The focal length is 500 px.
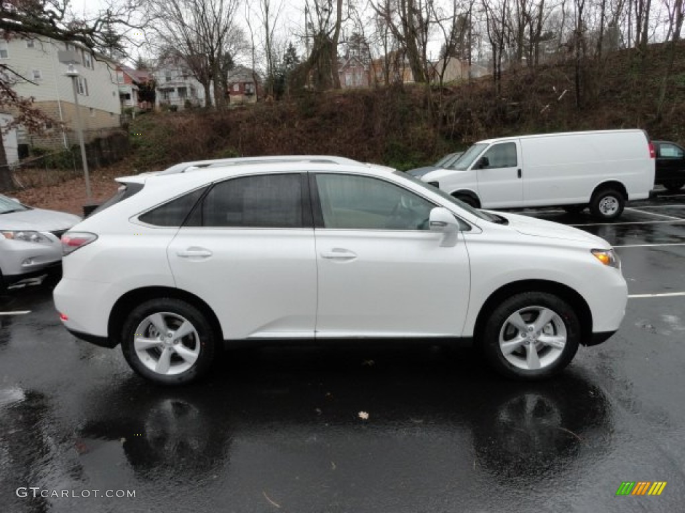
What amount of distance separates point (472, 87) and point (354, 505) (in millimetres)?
22763

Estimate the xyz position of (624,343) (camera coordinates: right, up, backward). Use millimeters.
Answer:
(2630, -808, -4648)

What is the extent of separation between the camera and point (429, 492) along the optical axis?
8.86 feet

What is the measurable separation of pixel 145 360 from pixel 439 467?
2.34 m

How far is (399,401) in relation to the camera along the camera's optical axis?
12.1 ft

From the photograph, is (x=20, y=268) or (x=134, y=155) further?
(x=134, y=155)

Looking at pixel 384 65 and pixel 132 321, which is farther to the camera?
pixel 384 65

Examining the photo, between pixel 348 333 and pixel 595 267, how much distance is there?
6.23 ft

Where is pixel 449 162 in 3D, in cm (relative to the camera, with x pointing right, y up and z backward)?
(271, 239, -1266)

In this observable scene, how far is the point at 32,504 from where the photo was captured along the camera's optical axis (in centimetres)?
270

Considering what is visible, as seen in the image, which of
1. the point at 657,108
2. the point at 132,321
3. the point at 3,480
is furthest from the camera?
the point at 657,108

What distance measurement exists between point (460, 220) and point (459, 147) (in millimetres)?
18917

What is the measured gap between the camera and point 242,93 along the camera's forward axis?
147 feet

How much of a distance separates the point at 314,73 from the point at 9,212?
19870 millimetres

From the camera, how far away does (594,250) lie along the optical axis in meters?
3.77

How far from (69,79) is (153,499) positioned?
1447 inches

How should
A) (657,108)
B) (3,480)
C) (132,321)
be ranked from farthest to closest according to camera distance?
1. (657,108)
2. (132,321)
3. (3,480)

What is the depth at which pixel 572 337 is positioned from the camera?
12.4ft

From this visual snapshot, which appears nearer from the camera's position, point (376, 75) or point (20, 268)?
point (20, 268)

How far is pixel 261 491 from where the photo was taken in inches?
108

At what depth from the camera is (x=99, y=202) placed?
1642cm

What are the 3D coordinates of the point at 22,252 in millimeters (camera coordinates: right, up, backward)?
(-4302, 49, -6699)

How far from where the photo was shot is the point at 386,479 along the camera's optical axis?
280 cm
